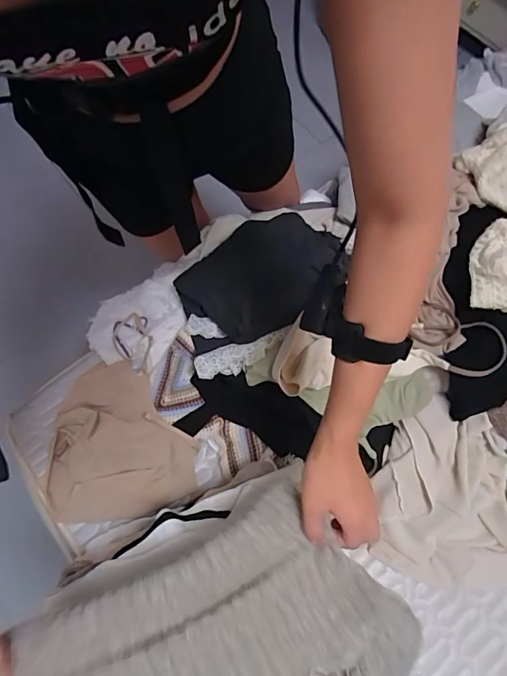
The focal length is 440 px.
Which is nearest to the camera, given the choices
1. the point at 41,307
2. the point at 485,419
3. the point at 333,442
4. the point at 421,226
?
the point at 421,226

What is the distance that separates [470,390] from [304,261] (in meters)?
0.336

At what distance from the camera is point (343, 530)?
428 millimetres

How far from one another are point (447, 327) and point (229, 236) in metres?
0.400

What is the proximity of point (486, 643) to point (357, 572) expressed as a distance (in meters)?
0.436

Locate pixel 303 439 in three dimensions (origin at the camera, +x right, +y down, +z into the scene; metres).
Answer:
(0.079, 0.159, 0.687)

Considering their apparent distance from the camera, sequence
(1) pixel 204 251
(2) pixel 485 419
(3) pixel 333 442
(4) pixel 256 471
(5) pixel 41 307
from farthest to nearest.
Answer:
(5) pixel 41 307 → (1) pixel 204 251 → (2) pixel 485 419 → (4) pixel 256 471 → (3) pixel 333 442

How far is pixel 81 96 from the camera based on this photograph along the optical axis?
1.348ft

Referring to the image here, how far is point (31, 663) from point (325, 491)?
0.289m

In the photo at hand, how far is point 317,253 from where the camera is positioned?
0.749 meters

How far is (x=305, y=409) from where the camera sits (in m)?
0.685

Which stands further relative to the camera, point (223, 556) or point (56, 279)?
point (56, 279)

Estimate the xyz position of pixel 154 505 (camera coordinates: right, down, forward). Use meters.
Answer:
(-0.167, 0.281, 0.735)

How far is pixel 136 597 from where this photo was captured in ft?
1.243

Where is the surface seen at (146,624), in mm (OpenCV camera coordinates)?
(-91, 245, 374)

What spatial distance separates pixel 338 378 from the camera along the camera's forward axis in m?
0.406

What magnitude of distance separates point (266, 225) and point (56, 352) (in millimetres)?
886

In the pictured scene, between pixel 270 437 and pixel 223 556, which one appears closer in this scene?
pixel 223 556

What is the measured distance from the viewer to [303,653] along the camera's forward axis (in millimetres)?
388

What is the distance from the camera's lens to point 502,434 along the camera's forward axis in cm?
68.5

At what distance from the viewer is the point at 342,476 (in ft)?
1.357

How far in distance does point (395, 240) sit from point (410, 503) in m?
0.491

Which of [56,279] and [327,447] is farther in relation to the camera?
[56,279]
